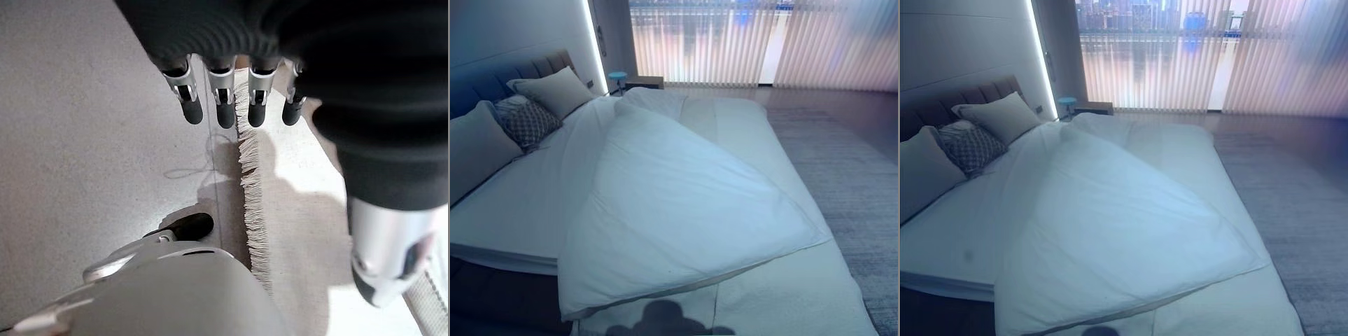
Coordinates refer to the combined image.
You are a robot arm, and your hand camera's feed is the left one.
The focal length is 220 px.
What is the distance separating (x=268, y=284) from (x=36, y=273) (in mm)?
547

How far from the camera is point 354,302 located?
0.31 metres

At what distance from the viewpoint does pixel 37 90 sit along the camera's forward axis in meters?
0.58

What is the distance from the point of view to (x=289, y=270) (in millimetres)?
357

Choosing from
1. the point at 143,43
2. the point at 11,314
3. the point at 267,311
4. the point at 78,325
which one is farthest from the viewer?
the point at 11,314

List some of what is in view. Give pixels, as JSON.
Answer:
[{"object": "fringed rug", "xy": [294, 210]}]

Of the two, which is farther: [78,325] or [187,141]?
[187,141]

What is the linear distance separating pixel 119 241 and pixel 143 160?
8.33 inches

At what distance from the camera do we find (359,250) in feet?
0.29

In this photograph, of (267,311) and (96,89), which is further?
(96,89)

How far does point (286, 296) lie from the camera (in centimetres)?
35.6

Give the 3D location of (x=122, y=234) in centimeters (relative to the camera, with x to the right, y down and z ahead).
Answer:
(-26.4, 13.5, 54.8)

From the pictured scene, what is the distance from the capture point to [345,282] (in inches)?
12.47

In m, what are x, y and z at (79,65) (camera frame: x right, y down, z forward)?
(-0.406, -0.315, 0.597)

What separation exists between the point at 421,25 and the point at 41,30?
0.88 m

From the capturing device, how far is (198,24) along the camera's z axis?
6.4 cm

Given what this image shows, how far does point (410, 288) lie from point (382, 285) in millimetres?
278

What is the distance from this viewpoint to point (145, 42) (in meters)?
0.07
